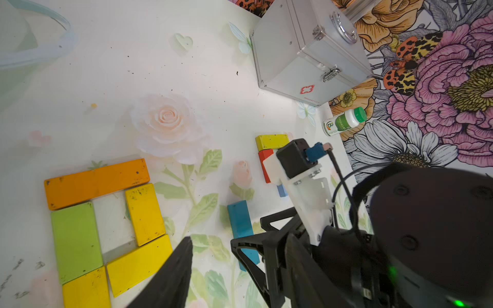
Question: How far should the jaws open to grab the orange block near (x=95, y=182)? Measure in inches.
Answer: About 1.1 inches.

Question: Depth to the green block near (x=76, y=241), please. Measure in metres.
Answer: About 0.163 metres.

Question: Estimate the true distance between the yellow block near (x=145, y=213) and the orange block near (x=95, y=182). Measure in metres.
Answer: They're about 0.059 metres apart.

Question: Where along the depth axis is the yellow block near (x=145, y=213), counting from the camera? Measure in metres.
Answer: 0.201 metres or so.

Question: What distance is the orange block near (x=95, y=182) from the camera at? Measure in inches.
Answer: Close to 7.3 inches.

